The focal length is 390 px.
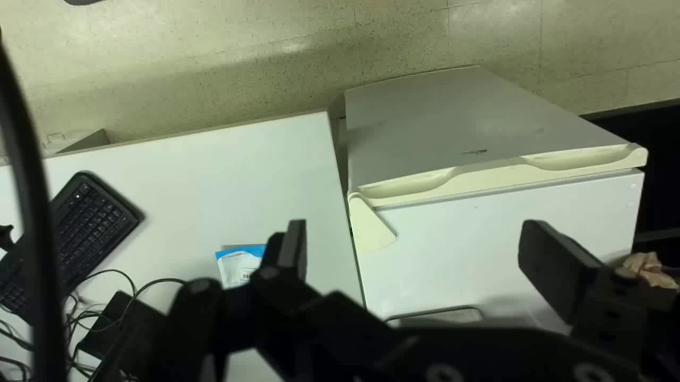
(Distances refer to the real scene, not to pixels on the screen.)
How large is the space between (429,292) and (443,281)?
0.04 metres

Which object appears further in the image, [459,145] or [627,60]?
[627,60]

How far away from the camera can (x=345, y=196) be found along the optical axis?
0.83m

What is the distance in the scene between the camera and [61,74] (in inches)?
62.00

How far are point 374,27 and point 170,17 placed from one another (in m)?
0.76

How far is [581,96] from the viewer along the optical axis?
1.50 metres

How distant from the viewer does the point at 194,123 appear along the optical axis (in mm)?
1641

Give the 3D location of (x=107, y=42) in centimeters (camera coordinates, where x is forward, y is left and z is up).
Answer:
(151.1, 90.4, 58.1)

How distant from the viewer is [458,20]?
1404 millimetres

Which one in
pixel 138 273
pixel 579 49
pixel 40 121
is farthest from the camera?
pixel 40 121

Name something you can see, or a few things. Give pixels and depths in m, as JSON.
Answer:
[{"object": "keyboard", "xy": [87, 227], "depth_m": 0.912}, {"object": "adjoining desk", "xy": [255, 169], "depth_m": 0.821}]

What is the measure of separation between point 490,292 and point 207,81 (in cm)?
131.2

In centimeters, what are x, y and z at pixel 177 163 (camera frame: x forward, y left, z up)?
(82.6, 34.6, 6.2)

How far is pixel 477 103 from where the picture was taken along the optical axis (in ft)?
3.17

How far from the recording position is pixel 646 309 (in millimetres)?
106

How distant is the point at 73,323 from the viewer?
3.781ft

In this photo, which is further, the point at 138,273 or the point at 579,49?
the point at 579,49

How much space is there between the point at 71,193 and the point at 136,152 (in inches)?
8.28
